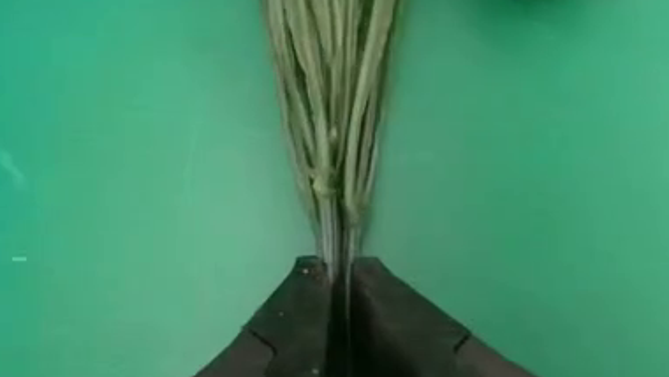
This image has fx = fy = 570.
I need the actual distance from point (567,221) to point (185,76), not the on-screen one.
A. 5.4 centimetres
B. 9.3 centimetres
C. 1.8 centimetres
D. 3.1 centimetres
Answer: B.
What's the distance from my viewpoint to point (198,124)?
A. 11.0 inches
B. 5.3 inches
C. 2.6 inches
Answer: B.
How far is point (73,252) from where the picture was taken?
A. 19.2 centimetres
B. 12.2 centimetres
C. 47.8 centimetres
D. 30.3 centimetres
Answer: B.
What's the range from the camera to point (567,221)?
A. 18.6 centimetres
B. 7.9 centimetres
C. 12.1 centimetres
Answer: C.
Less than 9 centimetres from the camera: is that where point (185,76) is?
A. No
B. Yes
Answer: A.
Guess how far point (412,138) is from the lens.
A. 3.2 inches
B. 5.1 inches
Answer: B.
